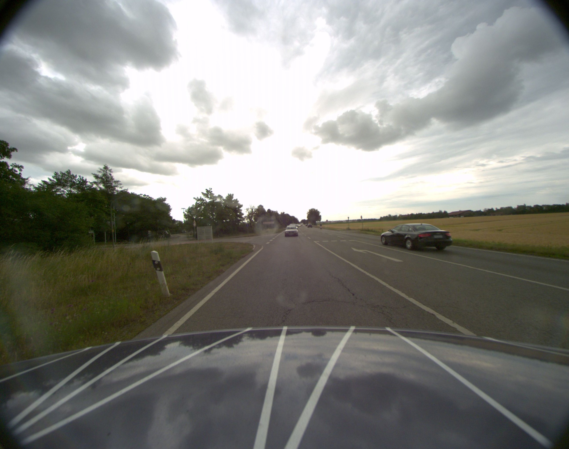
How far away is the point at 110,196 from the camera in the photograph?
40410 millimetres

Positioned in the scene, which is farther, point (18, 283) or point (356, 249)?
point (356, 249)

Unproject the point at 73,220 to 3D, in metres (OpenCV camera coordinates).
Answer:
(-12.56, -0.35, 11.86)

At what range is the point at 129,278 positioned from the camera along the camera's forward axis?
6646 mm

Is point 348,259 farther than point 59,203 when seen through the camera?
No

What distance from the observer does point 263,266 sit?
8113mm

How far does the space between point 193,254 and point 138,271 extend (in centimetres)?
389

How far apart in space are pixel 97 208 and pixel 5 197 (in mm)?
23951

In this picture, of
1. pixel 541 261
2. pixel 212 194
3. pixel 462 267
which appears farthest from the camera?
pixel 212 194

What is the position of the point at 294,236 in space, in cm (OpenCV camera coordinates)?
(129, 134, 2871)

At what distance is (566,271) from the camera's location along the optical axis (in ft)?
20.4

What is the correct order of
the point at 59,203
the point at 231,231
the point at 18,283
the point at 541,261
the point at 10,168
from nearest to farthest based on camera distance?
the point at 18,283 < the point at 541,261 < the point at 59,203 < the point at 10,168 < the point at 231,231

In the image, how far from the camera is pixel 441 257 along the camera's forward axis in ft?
30.4

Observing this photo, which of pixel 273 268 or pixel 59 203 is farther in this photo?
pixel 59 203

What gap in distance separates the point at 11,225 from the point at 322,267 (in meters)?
15.0

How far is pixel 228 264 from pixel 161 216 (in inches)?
2013

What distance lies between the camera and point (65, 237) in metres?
11.2

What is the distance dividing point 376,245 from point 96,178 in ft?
164

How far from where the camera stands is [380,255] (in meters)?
10.0

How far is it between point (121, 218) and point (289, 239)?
130 ft

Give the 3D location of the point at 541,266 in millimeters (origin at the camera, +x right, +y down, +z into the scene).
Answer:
(8819, 1382, 6885)

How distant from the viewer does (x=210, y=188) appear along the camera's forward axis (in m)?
39.5

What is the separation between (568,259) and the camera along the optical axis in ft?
24.3
